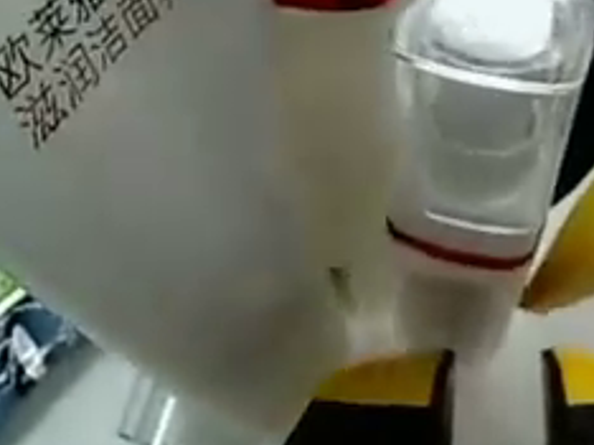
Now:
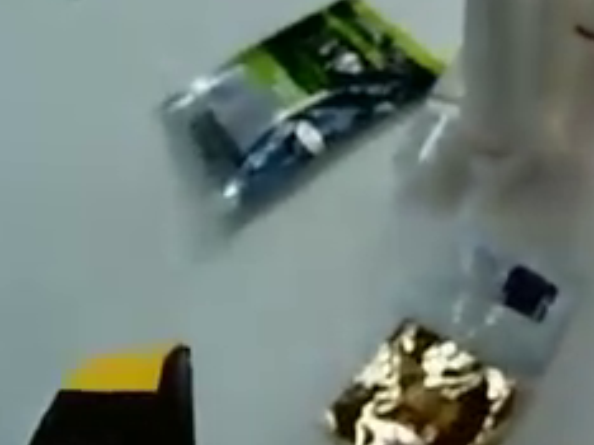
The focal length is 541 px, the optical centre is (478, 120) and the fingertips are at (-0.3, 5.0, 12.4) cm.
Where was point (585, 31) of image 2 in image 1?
[413, 239]
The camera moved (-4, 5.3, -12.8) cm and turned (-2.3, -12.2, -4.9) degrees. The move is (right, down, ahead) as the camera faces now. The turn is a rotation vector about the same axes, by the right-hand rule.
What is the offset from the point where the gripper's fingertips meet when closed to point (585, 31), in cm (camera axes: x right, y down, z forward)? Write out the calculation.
In image 1: (413, 239)
Lens distortion: small
With the camera's turn undone = (413, 239) rotated by (2.3, 12.2, 4.9) degrees = (520, 215)
Disparity in y = 215 - 31 = 184 px
Pixels from centre = 215 - 120 = 95 px
Depth = (focal length * move down - pixels from centre * move ahead) / disparity = (541 * 5.3 - 95 * (-12.8)) / 184 = (2867.3 - (-1216)) / 184 = 4083.3 / 184 = 22.2 cm
Right of the camera = (x - centre x) * depth / focal length = (585 - 478) * 22.2 / 541 = 4.4 cm
Down from the camera = (y - centre y) * depth / focal length = (31 - 120) * 22.2 / 541 = -3.7 cm
From the fingertips = (right, down, depth) - fingertips = (4.4, -3.7, 22.2) - (-0.3, 5.0, 12.4) = (4.7, -8.7, 9.8) cm
Would the fingertips close on that exact spot? no
